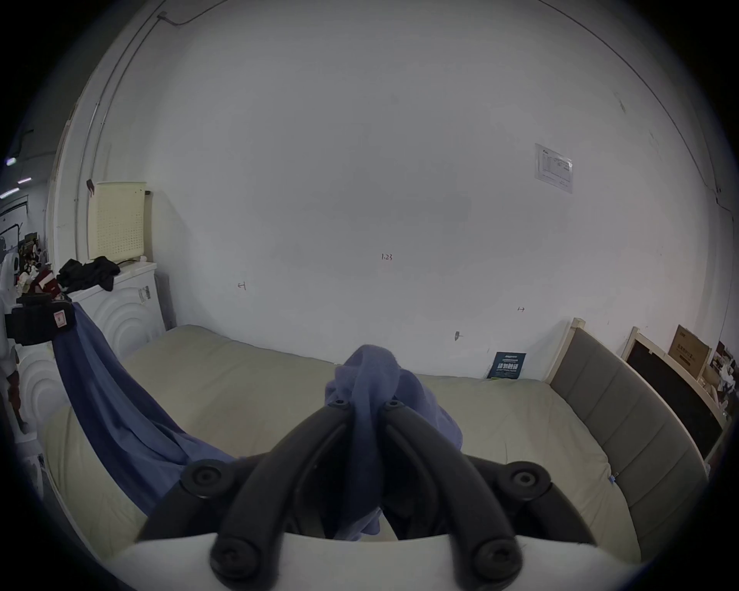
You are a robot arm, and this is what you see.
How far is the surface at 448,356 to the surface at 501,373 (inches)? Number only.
12.4

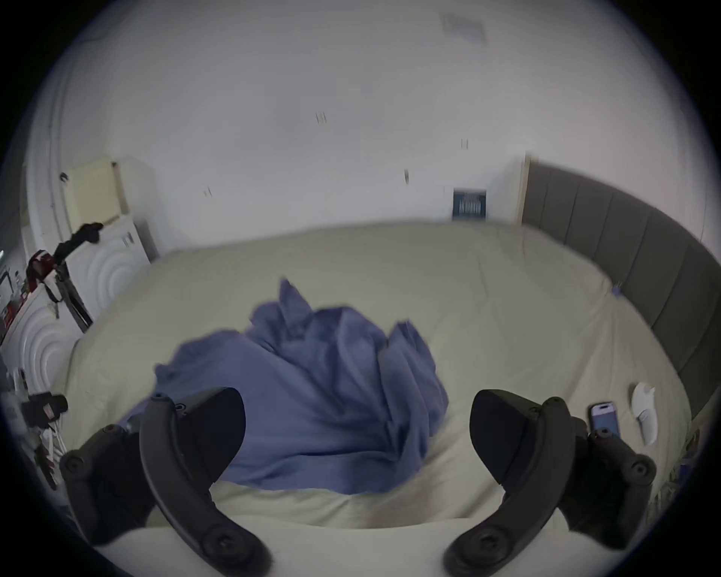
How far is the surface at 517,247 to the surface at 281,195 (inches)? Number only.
38.8

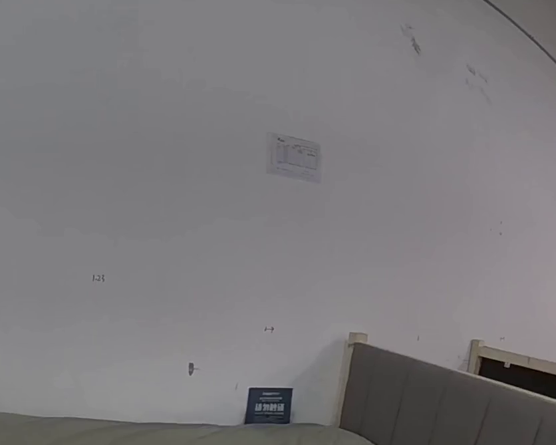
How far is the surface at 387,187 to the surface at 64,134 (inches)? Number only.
50.7

